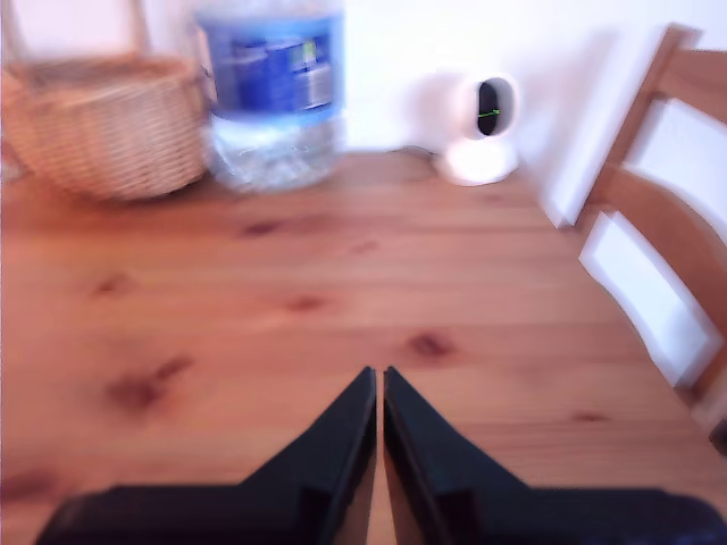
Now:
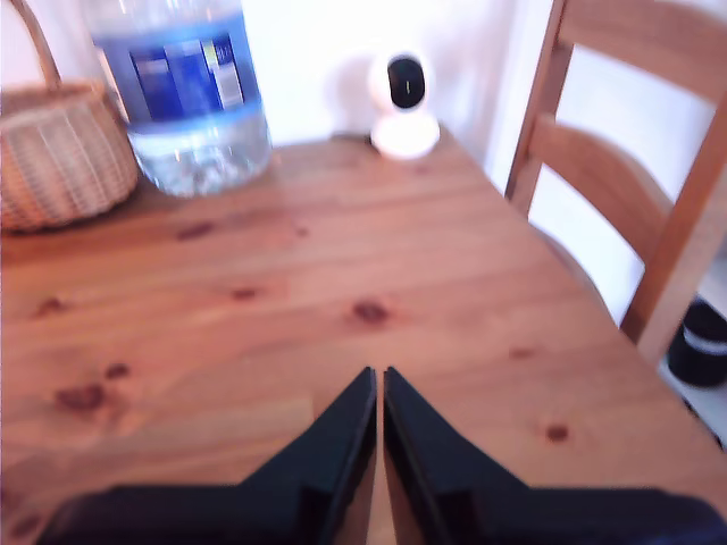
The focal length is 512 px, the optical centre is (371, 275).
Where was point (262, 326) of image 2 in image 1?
[320, 339]
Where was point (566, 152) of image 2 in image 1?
[646, 206]
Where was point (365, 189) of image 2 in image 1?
[432, 209]
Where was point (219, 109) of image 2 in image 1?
[307, 107]
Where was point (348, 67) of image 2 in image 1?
[432, 82]
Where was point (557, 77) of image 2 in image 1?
[647, 127]
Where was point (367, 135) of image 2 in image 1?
[434, 153]
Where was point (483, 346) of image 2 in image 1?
[544, 403]
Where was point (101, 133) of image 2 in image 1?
[185, 115]
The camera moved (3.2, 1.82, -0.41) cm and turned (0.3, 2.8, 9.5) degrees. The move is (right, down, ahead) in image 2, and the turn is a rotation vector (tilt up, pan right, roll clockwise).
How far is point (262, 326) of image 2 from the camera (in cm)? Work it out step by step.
Match in image 1: (320, 339)
Lens distortion: small
With the camera's turn undone = (320, 339) rotated by (-0.3, -2.8, -9.5) degrees = (306, 352)
Shift in x = 306 - 262 = 44 px
Pixels from centre = 306 - 371 = -65 px
Depth = (focal length × move right - pixels from centre × move ahead) / shift = (512 × 3.2 - (-65) × (-0.41)) / 44 = (1638.4 - 26.65) / 44 = 1611.75 / 44 = 36.6 cm
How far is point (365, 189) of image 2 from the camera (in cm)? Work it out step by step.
Match in image 1: (432, 209)
Lens distortion: small
With the camera's turn undone = (432, 209) rotated by (-0.3, -2.8, -9.5) degrees = (395, 205)
Shift in x = 395 - 365 = 30 px
Pixels from centre = 395 - 371 = 24 px
Depth = (focal length × move right - pixels from centre × move ahead) / shift = (512 × 3.2 - 24 × (-0.41)) / 30 = (1638.4 - (-9.84)) / 30 = 1648.24 / 30 = 54.9 cm
